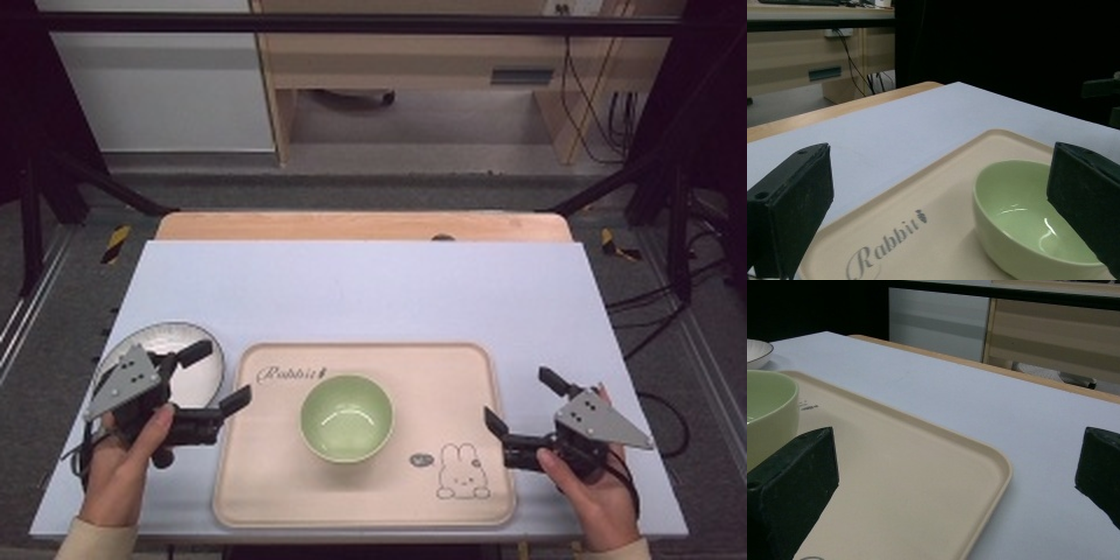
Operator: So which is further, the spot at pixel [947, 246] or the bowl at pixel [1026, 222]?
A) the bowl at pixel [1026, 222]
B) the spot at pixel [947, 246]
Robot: A)
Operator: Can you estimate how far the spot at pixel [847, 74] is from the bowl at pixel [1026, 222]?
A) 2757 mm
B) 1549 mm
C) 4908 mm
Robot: B)
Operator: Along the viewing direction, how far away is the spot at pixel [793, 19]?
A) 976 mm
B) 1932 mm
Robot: A)
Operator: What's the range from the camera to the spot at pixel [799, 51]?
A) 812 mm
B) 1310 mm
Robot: B)
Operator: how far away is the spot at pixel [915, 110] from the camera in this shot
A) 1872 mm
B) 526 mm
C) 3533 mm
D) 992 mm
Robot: B)
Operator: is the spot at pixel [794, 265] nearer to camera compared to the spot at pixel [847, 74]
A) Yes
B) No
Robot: A)
